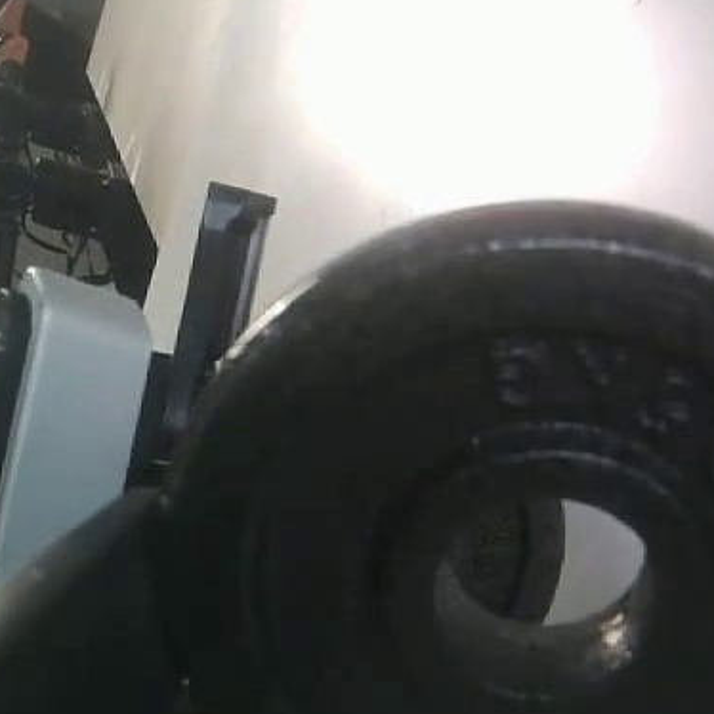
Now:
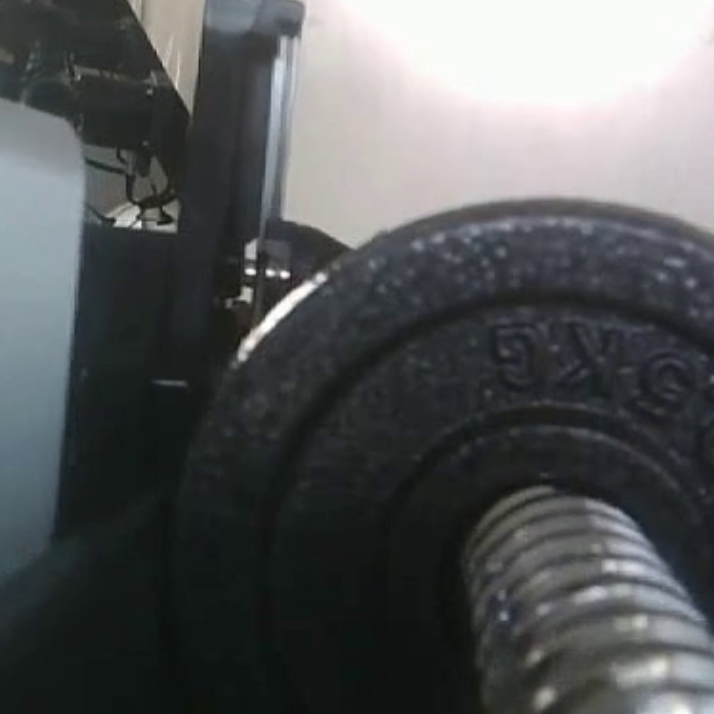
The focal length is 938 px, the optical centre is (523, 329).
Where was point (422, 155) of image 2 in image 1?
hidden
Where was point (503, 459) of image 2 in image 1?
moved
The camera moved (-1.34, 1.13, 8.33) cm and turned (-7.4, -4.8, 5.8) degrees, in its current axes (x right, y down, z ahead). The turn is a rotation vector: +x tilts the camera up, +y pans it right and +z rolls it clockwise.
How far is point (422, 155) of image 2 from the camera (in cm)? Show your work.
Match in image 1: hidden, so can't triangulate
Depth ≈ 45.8 cm
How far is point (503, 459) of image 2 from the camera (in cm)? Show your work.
Match in image 1: it moved, so can't triangulate
Depth ≈ 9.2 cm
